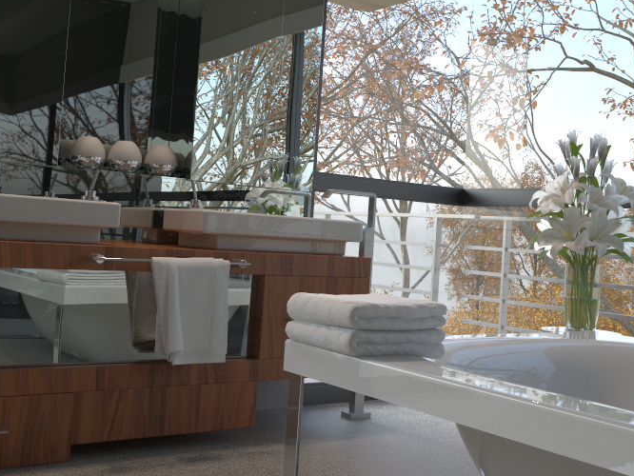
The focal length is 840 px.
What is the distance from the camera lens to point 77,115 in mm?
3480

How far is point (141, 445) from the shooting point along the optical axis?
3.09 m

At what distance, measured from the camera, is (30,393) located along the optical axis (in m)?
2.75

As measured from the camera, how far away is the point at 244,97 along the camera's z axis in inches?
144

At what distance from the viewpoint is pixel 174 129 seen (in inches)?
145

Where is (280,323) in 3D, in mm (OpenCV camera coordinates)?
(-139, 325, 3268)

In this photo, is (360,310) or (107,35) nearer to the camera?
(360,310)

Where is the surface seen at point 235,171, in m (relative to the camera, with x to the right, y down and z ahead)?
(-0.35, -0.29, 3.64)

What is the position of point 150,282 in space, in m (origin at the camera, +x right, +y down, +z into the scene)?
(-0.58, 0.15, 3.01)

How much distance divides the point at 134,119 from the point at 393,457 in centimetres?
175

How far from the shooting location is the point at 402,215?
953 centimetres

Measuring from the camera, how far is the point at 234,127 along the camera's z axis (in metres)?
3.63

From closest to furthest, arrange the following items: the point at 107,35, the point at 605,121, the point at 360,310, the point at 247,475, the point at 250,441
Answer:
the point at 360,310 < the point at 247,475 < the point at 250,441 < the point at 107,35 < the point at 605,121

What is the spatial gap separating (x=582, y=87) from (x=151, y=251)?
13.7 ft

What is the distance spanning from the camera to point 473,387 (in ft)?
5.61

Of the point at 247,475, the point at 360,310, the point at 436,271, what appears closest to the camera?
the point at 360,310

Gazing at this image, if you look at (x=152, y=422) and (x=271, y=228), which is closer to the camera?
(x=152, y=422)

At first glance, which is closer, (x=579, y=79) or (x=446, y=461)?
(x=446, y=461)

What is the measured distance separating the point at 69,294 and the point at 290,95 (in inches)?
56.8

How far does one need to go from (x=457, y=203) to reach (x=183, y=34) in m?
1.69

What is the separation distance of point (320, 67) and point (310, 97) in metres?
0.16

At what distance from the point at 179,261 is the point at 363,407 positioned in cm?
125

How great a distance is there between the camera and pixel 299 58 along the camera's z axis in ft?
12.5
